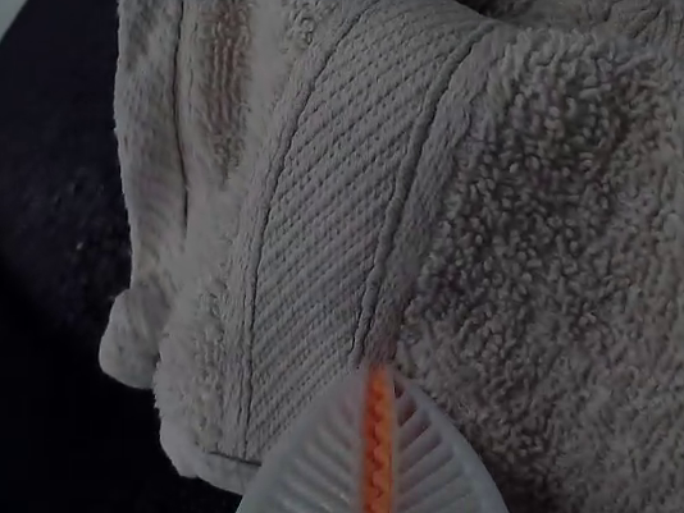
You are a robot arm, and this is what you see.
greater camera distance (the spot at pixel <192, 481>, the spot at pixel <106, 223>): the spot at pixel <106, 223>
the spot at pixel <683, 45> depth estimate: 0.09 m
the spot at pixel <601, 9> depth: 0.10 m
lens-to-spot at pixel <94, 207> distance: 0.22 m
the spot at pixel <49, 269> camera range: 0.23 m
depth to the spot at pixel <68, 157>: 0.24 m
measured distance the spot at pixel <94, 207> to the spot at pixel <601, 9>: 0.18 m
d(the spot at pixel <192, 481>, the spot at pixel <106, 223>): 0.09 m
